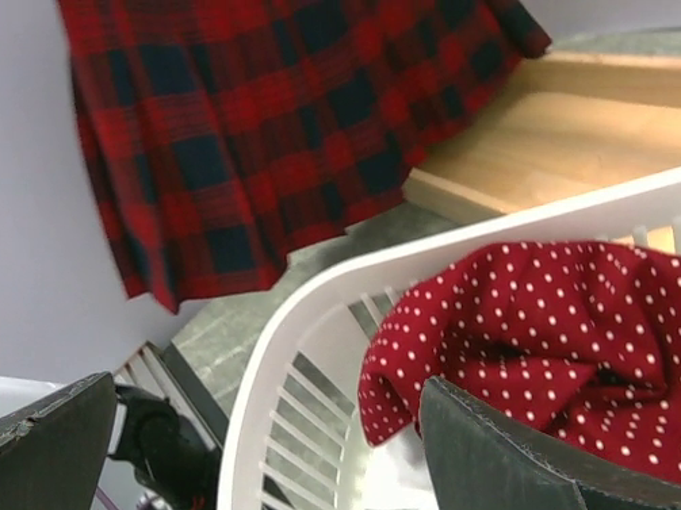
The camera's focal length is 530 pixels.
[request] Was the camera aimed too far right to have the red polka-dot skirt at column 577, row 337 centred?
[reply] no
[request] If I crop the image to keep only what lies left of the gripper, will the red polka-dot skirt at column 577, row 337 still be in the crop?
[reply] no
